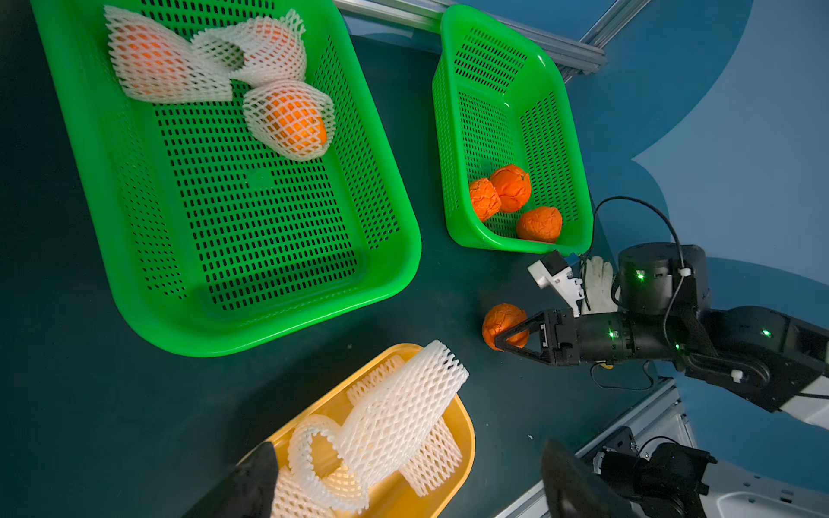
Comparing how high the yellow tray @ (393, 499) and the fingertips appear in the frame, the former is lower.
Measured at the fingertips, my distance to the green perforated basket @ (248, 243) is 31.0 centimeters.
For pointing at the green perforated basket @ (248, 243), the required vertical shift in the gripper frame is down.
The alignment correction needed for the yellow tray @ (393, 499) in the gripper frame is 1.9 centimeters left and 27.8 centimeters down.
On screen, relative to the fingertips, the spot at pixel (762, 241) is higher.
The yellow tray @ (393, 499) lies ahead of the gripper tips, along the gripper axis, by 13.0 centimeters.
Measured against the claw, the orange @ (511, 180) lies right.
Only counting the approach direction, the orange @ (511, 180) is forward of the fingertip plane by 40.4 centimeters.
